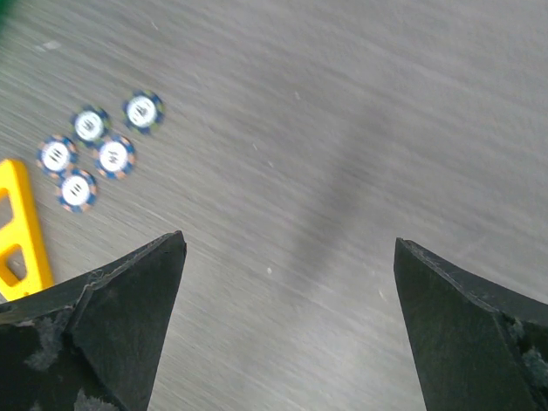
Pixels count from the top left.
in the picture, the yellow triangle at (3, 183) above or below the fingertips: Above.
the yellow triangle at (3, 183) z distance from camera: 14 inches.
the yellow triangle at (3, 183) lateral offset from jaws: Left by 11 inches.
